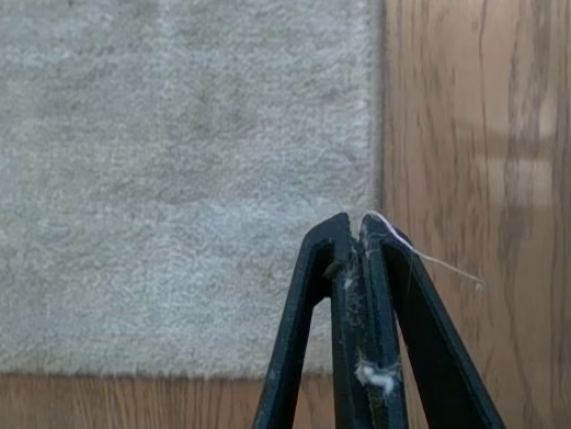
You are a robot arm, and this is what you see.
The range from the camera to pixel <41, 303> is 54.3 centimeters.
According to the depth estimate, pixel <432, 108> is 52.9 centimeters from the camera.
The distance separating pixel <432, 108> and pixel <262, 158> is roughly 13.0 centimeters.
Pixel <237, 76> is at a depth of 52.4 centimeters.
